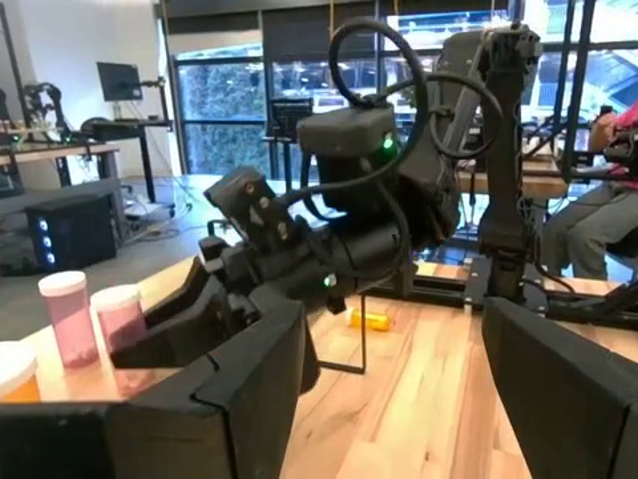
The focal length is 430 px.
Q1. Tell me the distance from the camera to the spot at pixel (170, 41). Reply in plain English.
A1. The range from the camera to the spot at pixel (170, 41) is 4.58 m.

Q2. Tell me the distance from the camera to the spot at pixel (141, 238). Reply in plain English.
A2. The range from the camera to the spot at pixel (141, 238) is 3.67 m.

Q3. Tell me the distance from the camera to the spot at pixel (45, 237). Reply in plain English.
A3. The range from the camera to the spot at pixel (45, 237) is 2.87 m.

